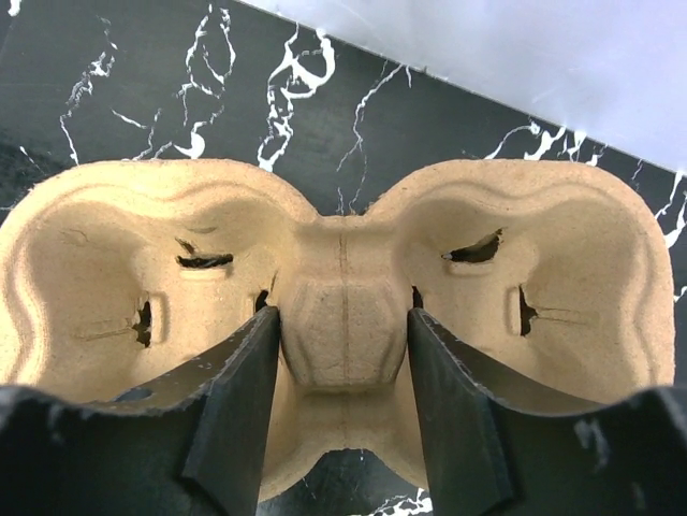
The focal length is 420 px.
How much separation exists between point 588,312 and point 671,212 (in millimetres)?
144

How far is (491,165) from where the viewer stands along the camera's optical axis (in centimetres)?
13.4

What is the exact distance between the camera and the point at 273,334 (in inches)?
5.13

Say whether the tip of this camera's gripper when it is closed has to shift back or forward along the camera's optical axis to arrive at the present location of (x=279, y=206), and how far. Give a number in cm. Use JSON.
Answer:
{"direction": "back", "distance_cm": 2.3}

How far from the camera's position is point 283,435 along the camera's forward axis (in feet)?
0.440

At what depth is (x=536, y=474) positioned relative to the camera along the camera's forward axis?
56 mm

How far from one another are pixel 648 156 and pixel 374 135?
0.515ft

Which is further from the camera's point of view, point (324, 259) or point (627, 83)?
point (627, 83)

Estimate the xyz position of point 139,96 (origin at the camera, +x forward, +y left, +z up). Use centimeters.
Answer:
(19.6, 9.8, 7.8)

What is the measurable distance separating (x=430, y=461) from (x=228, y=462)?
0.179ft

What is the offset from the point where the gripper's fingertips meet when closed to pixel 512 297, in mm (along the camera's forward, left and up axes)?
(20, -68, 5)

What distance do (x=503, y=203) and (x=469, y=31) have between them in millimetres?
107

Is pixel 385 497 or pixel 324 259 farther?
pixel 385 497

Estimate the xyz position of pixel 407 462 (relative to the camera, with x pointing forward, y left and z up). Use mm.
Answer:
(134, -19, -64)

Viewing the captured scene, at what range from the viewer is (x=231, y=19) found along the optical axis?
0.663 feet

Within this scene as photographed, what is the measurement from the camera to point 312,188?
208mm

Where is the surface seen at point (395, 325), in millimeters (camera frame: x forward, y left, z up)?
(131, -15, -19)

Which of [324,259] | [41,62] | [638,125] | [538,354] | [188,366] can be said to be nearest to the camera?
[188,366]

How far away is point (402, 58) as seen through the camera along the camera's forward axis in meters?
0.212

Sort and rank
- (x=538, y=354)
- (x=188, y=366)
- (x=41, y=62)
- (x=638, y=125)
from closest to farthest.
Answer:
(x=188, y=366) < (x=538, y=354) < (x=41, y=62) < (x=638, y=125)

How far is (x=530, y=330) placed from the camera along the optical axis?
6.60 inches

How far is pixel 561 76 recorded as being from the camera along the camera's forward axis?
0.202m

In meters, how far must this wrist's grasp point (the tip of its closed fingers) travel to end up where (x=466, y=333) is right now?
0.055

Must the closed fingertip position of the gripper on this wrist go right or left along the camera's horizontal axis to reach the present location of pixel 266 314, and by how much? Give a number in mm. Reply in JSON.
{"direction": "left", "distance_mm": 24}

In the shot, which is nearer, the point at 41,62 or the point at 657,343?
the point at 657,343

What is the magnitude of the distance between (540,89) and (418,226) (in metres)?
0.124

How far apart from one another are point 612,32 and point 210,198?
7.21 inches
